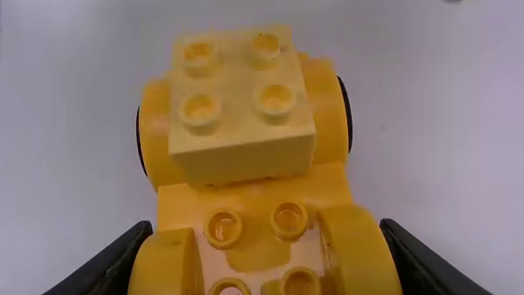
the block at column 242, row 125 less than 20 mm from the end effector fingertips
No
